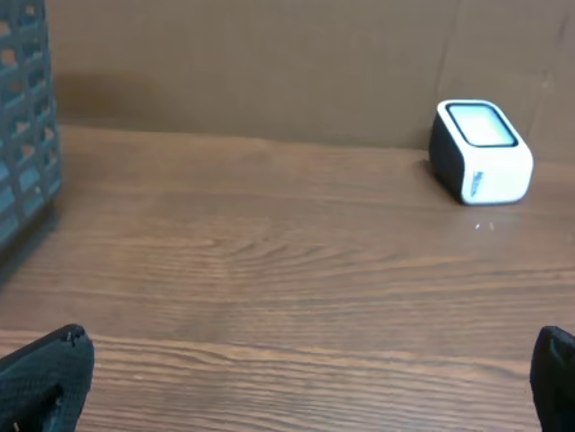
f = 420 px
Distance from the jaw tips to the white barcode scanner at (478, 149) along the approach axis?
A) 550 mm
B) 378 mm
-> B)
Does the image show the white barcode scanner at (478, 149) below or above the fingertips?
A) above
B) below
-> A)
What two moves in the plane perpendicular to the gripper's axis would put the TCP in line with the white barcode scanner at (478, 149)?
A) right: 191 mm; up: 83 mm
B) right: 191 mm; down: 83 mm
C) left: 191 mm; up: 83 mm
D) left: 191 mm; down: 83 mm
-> B)
